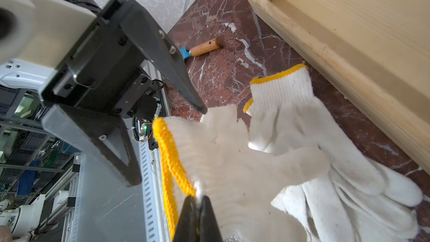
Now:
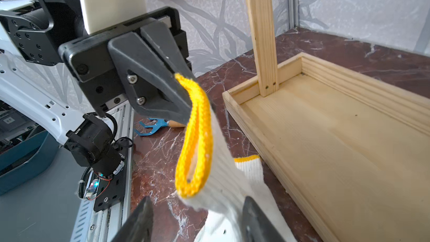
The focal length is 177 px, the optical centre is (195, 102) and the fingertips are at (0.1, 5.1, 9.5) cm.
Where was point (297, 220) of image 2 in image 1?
[362, 127]
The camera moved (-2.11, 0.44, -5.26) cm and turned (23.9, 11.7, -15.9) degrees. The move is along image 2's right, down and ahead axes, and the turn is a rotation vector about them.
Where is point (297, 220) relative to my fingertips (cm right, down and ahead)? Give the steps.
Same point in image 1: (362, 127)
Lens distortion: small, but non-square pixels can throw off triangulation
Depth by eye ≈ 25.6 cm
Right of the camera ≈ 14.8 cm
Down from the camera ≈ 15.9 cm
Offset = (right, down, depth) − fingertips = (14.8, 15.9, 25.6) − (0.1, 5.1, 9.5) = (14.7, 10.8, 16.1) cm
Between the fingers? no
